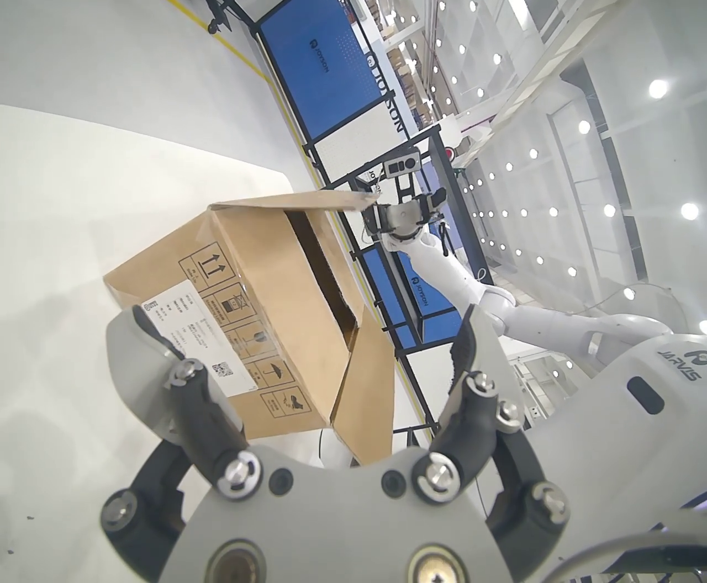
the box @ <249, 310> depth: 22 centimeters.
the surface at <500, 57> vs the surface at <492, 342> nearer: The surface at <492, 342>.
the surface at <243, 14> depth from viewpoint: 265 centimeters.
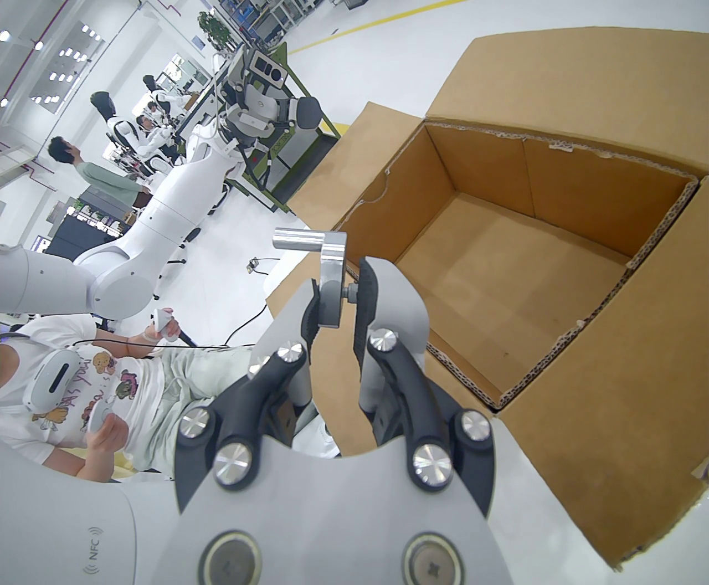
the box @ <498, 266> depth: 38 centimeters.
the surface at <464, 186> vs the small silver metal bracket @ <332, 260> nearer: The small silver metal bracket @ <332, 260>.
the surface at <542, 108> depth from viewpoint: 25 centimeters.
